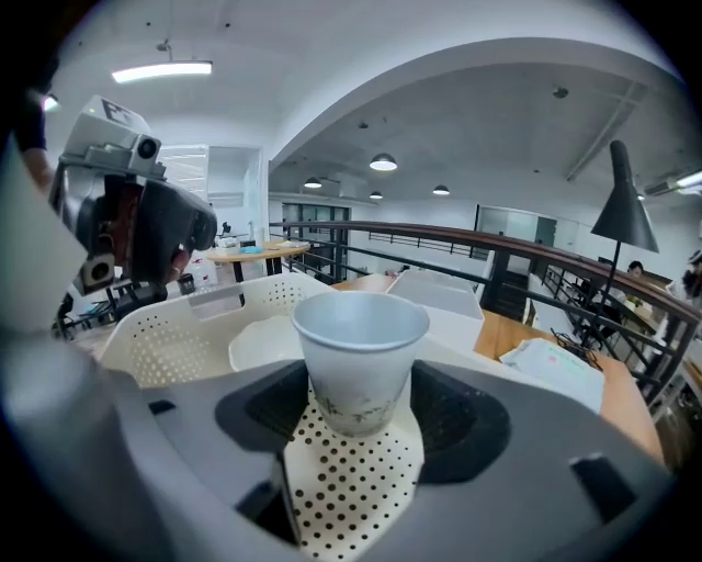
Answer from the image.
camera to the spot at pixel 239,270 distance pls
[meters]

1.35 metres

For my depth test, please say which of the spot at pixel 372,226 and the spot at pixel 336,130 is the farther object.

The spot at pixel 336,130

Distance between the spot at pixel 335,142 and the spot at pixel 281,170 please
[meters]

1.93 metres

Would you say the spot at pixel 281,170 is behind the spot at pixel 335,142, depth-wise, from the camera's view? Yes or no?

Yes

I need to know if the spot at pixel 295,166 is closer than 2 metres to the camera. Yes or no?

No

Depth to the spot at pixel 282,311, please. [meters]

0.23 metres

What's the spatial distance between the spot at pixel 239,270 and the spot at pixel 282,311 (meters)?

1.50 metres

